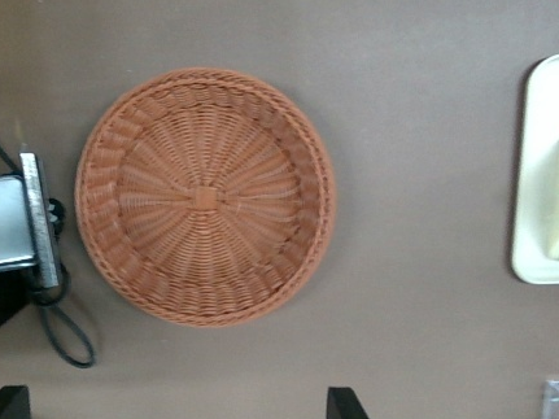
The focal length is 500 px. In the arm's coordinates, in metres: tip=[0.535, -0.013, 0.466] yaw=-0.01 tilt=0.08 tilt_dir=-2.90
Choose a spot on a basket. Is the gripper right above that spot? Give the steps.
Basket: pixel (205, 192)
Spot straight below the gripper: (235, 207)
Gap right in the picture ≈ -0.035 m
Gap up in the picture ≈ 0.019 m
Picture right, in the arm's axes = (cos(yaw), sin(yaw)) = (cos(-0.01), sin(-0.01)) = (1.000, -0.010)
Picture up, in the arm's axes = (-sin(yaw), cos(yaw)) = (0.010, 1.000)
Move = gap right · picture right + gap up · picture up = -0.035 · (1.000, -0.010) + 0.019 · (0.010, 1.000) = (-0.035, 0.019) m
Goal = tip + move = (0.535, -0.013) + (-0.035, 0.019) = (0.500, 0.006) m
Length of the move = √((-0.035)² + 0.019²) = 0.040 m
Lined up (within 0.02 m)? 0.040 ≥ 0.02, so no
